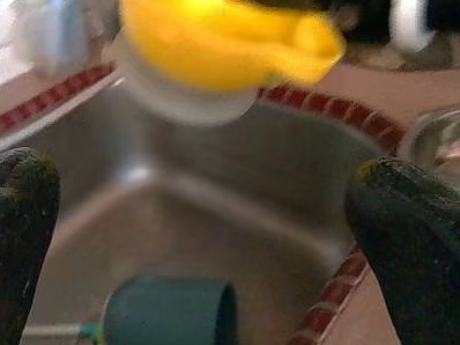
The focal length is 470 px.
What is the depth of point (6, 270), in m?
0.07
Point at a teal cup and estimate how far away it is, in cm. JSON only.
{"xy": [169, 328], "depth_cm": 33.3}
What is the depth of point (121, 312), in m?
0.35
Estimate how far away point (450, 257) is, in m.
0.07
